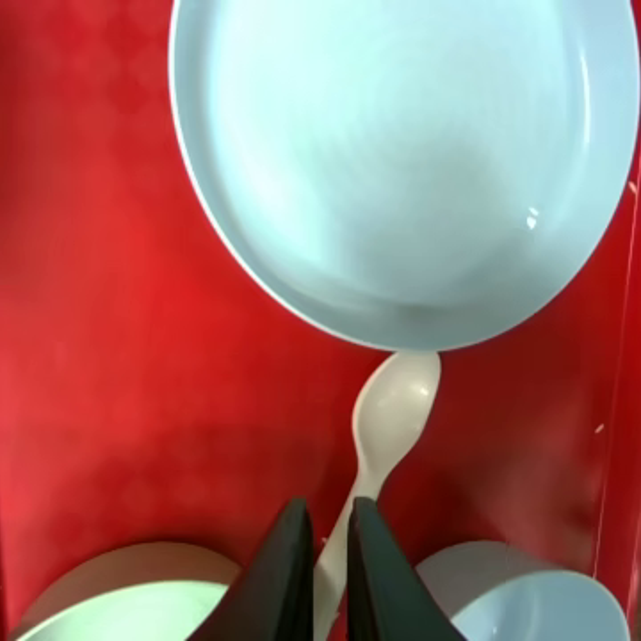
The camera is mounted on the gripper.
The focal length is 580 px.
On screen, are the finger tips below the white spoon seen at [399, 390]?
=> yes
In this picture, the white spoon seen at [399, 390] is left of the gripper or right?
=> right
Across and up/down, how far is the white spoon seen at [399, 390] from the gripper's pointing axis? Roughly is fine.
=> right 3 centimetres, down 5 centimetres
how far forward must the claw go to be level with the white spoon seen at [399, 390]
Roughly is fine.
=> 12 centimetres
